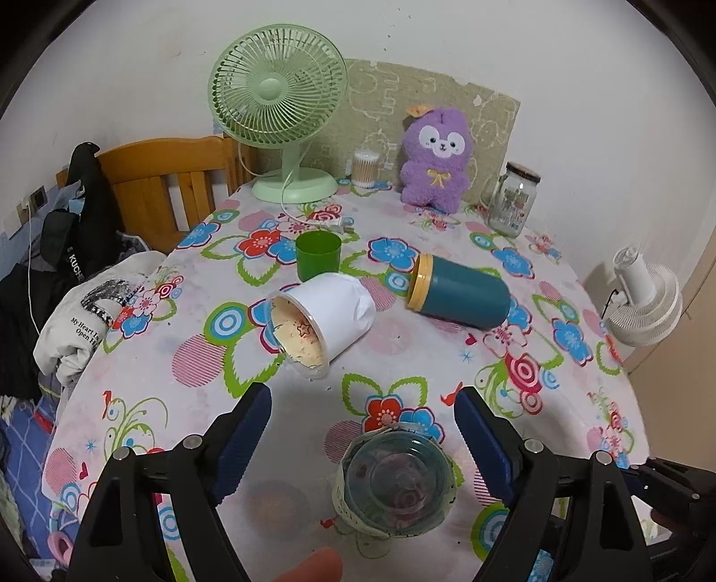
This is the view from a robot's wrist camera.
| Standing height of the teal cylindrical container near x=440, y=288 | 5.7 centimeters |
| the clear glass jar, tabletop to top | 13.1 centimeters |
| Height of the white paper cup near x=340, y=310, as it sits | 7.0 centimeters |
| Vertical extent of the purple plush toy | 18.7 centimeters |
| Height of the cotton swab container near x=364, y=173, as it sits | 7.4 centimeters |
